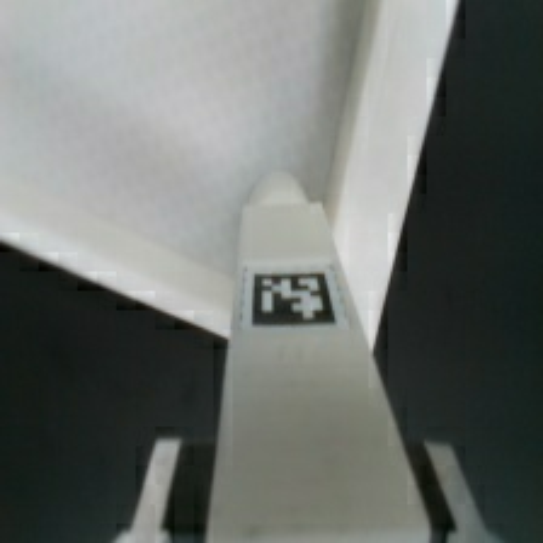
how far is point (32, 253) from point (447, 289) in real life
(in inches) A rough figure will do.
Best guess: 8 in.

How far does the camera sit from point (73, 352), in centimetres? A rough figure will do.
The depth is 20 cm.

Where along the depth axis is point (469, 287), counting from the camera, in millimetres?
Looks like 198 mm.

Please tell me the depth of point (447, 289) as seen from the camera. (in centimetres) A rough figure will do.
20 cm from the camera.

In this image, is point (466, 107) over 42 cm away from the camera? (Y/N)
N.

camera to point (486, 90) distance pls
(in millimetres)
I'd estimate 181 mm.

